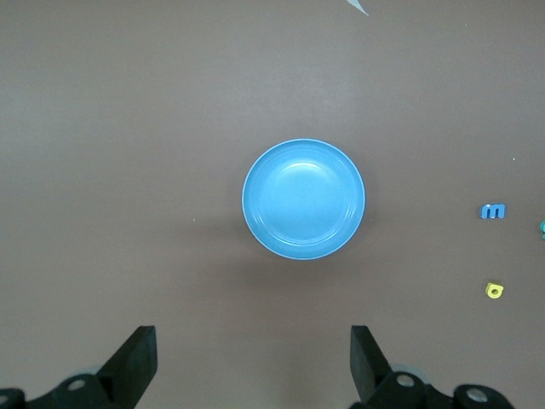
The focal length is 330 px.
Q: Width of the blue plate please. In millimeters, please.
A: Approximately 197 millimetres
